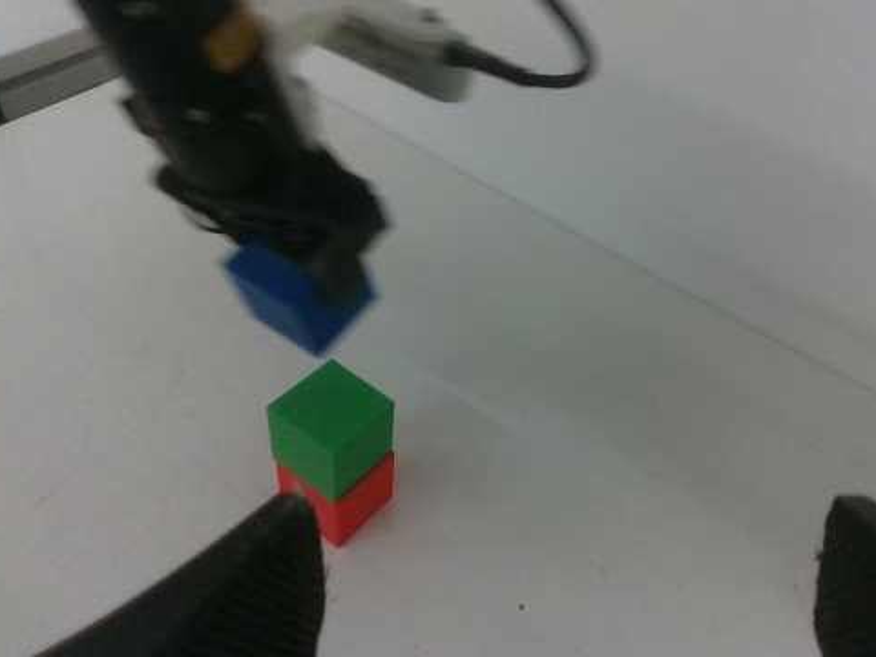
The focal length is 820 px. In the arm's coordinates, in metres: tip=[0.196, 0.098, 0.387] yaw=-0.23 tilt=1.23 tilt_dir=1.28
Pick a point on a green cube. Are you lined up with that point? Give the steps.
Green cube: at (329, 426)
Spot straight below the gripper: below the image
Gap right in the image ≈ -0.079 m
Gap up in the image ≈ 0.247 m
Image right, in the arm's axes = (cos(yaw), sin(yaw)) = (cos(-0.23), sin(-0.23)) = (0.974, -0.228)
Image up, in the arm's axes = (-sin(yaw), cos(yaw)) = (0.228, 0.974)
Move = gap right × image right + gap up × image up = -0.079 × (0.974, -0.228) + 0.247 × (0.228, 0.974) = (-0.021, 0.259) m
New position = tip + move = (0.196, 0.098) + (-0.021, 0.259) = (0.175, 0.357) m
Distance to move = √((-0.021)² + 0.259²) = 0.260 m
Lined up (within 0.02 m)? 0.260 ≥ 0.02, so no
